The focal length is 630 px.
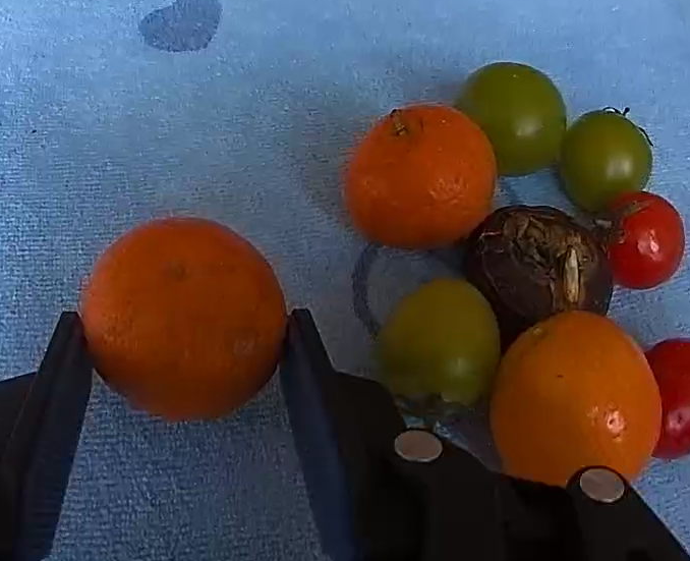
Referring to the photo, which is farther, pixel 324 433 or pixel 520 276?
pixel 520 276

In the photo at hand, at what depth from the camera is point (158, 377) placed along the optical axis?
10.5 centimetres

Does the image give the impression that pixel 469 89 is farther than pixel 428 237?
Yes

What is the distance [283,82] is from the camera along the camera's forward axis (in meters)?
0.20

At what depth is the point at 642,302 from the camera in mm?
170

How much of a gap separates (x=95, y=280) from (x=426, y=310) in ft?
0.22

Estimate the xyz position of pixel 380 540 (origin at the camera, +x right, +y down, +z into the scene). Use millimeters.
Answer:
(6, 34, 77)

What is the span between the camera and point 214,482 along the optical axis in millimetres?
128

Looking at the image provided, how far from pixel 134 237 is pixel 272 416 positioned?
52 millimetres

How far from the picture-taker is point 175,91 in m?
0.19

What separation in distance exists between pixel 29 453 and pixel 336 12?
0.20 m

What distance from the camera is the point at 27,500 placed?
7.3cm

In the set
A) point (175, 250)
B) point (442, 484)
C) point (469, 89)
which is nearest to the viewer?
point (442, 484)

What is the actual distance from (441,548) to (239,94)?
160mm

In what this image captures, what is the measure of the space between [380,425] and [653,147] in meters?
0.17

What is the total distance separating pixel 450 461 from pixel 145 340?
55 millimetres

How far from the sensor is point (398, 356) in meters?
0.13

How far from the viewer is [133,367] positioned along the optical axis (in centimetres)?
10.5

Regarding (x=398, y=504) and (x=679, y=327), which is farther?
(x=679, y=327)

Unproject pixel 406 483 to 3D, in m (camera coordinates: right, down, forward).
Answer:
(0.009, 0.028, 0.083)

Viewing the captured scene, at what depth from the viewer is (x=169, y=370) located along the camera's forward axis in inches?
4.12

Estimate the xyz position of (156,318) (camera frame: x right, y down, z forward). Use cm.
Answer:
(-3.2, 0.7, 10.4)

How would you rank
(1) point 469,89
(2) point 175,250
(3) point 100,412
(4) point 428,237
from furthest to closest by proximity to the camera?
(1) point 469,89, (4) point 428,237, (3) point 100,412, (2) point 175,250
